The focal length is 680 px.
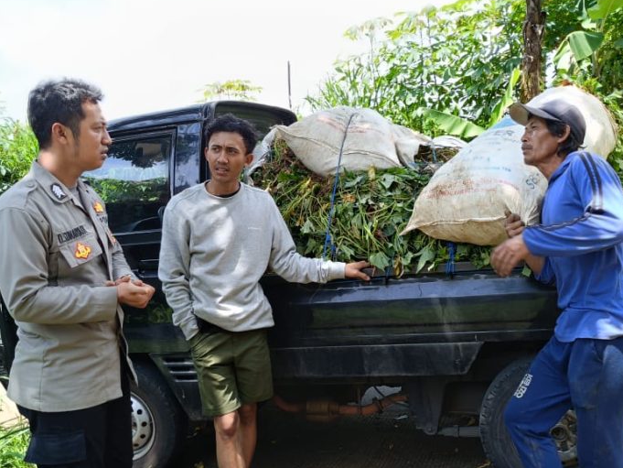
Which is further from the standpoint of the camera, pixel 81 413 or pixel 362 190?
pixel 362 190

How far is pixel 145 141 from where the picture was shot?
4.08m

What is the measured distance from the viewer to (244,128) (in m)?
3.23

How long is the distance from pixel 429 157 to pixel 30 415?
261 cm

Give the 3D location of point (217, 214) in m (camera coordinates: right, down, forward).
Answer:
(-0.44, -0.09, 3.22)

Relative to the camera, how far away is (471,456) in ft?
13.0

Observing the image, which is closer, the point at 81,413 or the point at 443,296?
the point at 81,413

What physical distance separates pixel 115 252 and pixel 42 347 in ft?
1.86

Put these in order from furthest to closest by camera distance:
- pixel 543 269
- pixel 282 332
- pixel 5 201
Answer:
pixel 282 332 > pixel 543 269 > pixel 5 201

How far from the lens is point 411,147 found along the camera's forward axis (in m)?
3.88

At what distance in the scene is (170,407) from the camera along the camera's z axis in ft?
12.6

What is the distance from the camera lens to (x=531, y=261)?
2.89 m

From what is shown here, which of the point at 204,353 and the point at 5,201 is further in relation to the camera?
the point at 204,353

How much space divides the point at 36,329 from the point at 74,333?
14cm

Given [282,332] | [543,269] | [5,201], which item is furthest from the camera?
[282,332]

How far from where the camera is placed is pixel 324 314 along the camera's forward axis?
11.2ft

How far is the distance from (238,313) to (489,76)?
217 inches

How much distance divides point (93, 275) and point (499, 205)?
173 cm

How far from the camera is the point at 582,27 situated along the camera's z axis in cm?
695

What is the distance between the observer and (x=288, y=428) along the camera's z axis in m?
4.67

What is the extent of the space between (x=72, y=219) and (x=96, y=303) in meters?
0.35

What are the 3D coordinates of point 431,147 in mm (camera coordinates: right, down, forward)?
(728, -522, 4164)

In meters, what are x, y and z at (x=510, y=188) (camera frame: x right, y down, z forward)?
(0.88, -0.20, 3.01)
